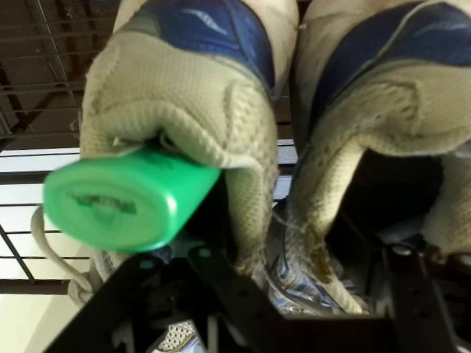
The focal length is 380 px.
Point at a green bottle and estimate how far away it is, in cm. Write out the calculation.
Position in the image: (122, 201)
Opposite edges: (48, 217), (211, 188)
Size in the image = √((211 - 48)² + (217 - 188)²) = 166 px
Physical size ≈ 4.8 cm
Depth = focal length × physical size / size in the image = 380 × 4.8 / 166 = 11.0 cm
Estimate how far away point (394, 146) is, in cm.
12.9
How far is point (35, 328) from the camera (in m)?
1.167
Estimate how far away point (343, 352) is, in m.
0.084
